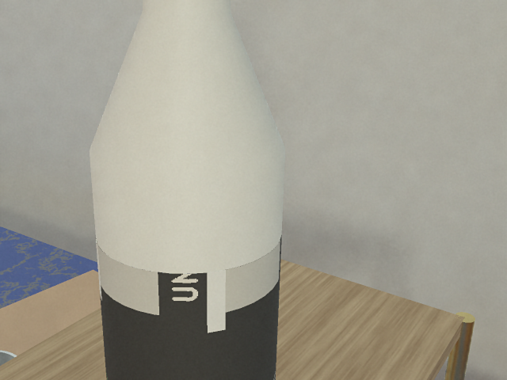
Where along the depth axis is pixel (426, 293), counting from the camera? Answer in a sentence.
Pixel (426, 293) is at a depth of 35 inches.
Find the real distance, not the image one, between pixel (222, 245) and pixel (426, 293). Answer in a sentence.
The segment joining pixel (222, 245) and pixel (426, 293) has a length of 30 inches.
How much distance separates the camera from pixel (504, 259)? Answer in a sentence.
In camera coordinates, pixel (504, 259) has a depth of 32 inches.
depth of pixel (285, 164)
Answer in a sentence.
The z-distance from the camera to pixel (285, 164) is 38 inches.
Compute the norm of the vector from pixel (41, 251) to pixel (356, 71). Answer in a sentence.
In the real scene, pixel (41, 251) and pixel (356, 71) are separated by 24 inches, point to point.
